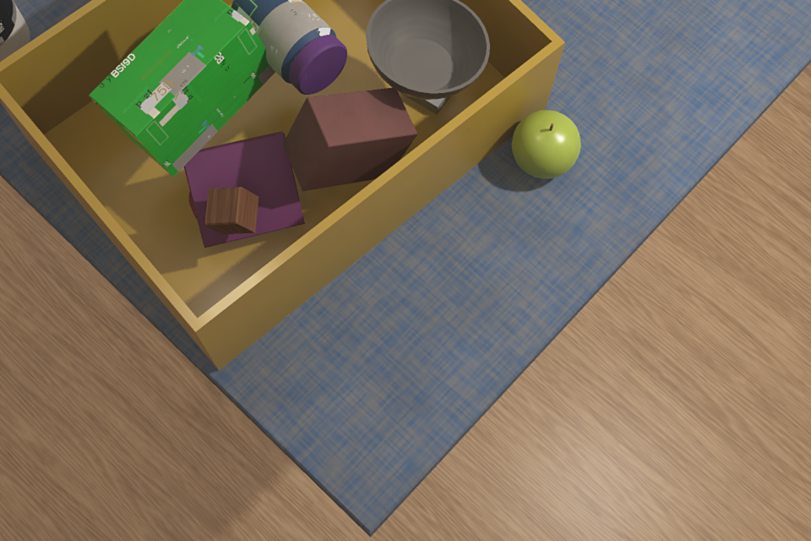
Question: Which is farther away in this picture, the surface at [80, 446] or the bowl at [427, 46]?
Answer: surface at [80, 446]

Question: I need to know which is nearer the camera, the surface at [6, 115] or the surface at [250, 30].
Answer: surface at [250, 30]

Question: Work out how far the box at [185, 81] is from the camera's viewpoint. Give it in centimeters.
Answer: 84.4

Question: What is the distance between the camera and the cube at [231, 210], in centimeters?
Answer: 88.5

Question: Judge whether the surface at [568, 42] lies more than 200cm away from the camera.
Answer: no

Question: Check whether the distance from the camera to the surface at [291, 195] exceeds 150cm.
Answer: no

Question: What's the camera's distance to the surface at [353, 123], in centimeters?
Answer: 88.0

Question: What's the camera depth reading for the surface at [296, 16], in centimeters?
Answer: 88.4

